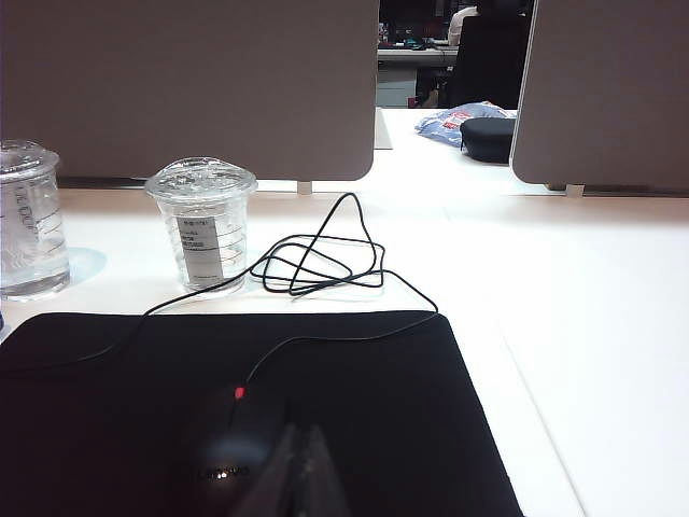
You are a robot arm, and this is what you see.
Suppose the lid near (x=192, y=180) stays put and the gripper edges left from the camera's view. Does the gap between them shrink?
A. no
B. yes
B.
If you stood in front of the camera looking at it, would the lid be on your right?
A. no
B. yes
B.
